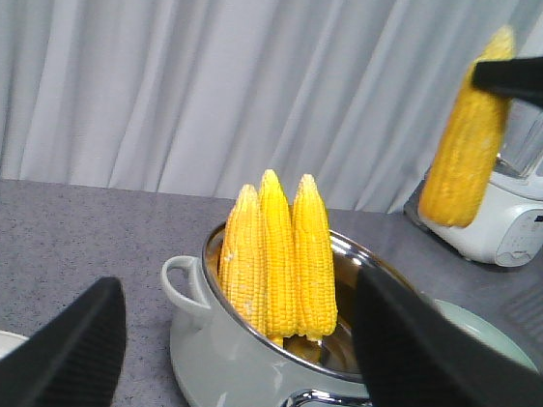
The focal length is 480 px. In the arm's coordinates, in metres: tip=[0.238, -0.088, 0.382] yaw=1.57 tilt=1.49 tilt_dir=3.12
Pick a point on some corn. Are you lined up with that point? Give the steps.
Corn: pixel (458, 176)
Where the gripper would land if lowered vertically: below the image
Error right in the image ≈ 0.160 m
Error up in the image ≈ 0.193 m
Image right, in the arm's axes = (cos(yaw), sin(yaw)) = (cos(1.57), sin(1.57)) = (0.001, 1.000)
Image up, in the arm's axes = (-sin(yaw), cos(yaw)) = (-1.000, 0.001)
Move = error right × image right + error up × image up = 0.160 × (0.001, 1.000) + 0.193 × (-1.000, 0.001) = (-0.193, 0.160) m
New position = tip + move = (0.238, -0.088) + (-0.193, 0.160) = (0.045, 0.072) m
Distance to move = √((-0.193)² + 0.160²) = 0.251 m
Lined up (within 0.02 m)? 0.251 ≥ 0.02, so no
